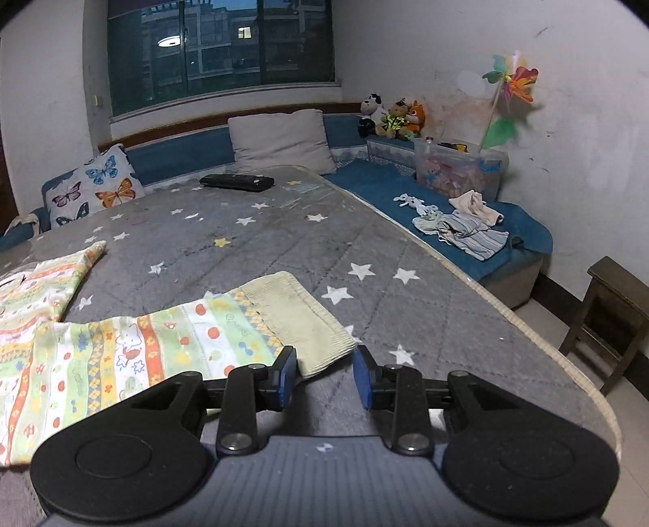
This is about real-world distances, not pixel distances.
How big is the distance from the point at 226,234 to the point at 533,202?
4.359 feet

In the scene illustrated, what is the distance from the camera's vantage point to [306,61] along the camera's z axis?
224.4 cm

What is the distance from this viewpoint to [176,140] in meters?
1.526

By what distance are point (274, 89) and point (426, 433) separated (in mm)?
2721

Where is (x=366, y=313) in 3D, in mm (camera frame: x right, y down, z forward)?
(28, 23, 206)

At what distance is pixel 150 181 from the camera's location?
1.550 meters

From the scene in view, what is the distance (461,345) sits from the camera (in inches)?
6.91

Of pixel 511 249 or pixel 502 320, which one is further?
pixel 511 249

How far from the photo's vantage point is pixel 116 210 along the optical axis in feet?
1.542

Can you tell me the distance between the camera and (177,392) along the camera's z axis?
77 mm

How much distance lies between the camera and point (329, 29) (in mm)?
2113

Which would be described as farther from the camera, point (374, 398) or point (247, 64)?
point (247, 64)

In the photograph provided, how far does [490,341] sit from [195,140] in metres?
1.887

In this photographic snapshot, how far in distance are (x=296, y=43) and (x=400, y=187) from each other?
1952 mm

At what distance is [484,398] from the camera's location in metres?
0.073

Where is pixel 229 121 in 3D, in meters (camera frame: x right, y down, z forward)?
(-0.584, -0.971, 1.585)

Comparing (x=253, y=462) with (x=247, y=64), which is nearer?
(x=253, y=462)

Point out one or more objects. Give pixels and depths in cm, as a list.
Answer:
- star-print table [284, 243]: 30.1 cm
- sleeve cuff [300, 316]: 19.5 cm
